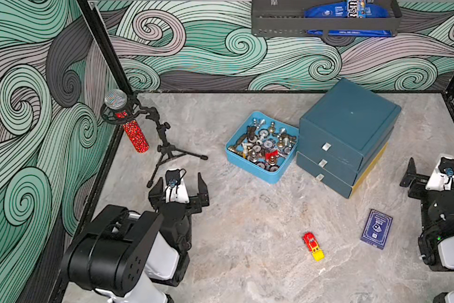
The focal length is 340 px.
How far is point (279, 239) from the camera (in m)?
0.892
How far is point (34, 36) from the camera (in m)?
0.799
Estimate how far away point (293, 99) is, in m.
1.218
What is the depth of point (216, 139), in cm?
110.4
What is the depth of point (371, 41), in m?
1.124
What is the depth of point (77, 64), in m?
0.975
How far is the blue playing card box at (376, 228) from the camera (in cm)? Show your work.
Endpoints: (371, 245), (381, 212)
Actual size ≈ 9.2 cm
Apparent size = sqrt((381 - 371)^2 + (245 - 212)^2) = 34 px
Distance = focal length * actual size / apparent size = 340 * 9.2 / 34 = 92.0 cm
